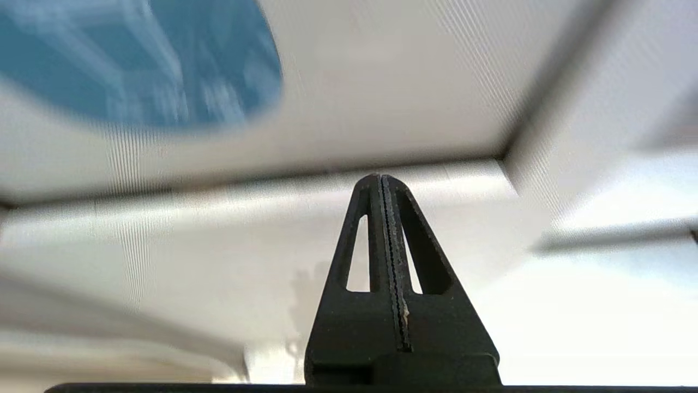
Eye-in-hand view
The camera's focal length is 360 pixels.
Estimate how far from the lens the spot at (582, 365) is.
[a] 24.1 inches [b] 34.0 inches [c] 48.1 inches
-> [a]
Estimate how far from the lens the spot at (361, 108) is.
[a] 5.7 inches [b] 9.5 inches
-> [a]
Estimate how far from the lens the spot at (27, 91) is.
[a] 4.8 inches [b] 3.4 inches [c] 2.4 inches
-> [a]
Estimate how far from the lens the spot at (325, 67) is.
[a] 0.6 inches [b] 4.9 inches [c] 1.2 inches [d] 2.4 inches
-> [b]
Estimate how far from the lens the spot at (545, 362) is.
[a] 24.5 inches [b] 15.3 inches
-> [a]
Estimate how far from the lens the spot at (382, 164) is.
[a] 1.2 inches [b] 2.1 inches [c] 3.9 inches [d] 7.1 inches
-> [d]
